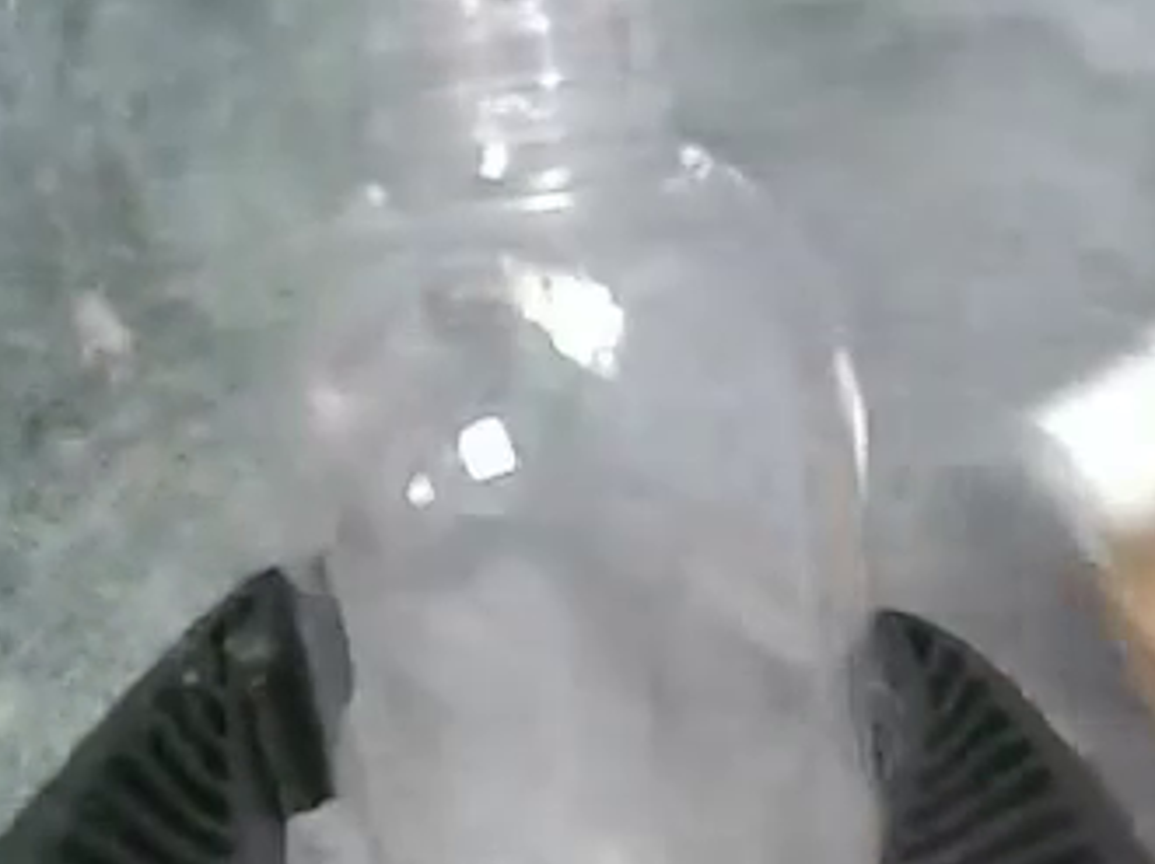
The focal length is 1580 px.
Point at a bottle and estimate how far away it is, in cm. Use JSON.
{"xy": [586, 414], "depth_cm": 15.5}
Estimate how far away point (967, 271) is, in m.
0.173
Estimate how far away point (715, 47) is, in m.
0.162
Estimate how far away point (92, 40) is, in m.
0.154
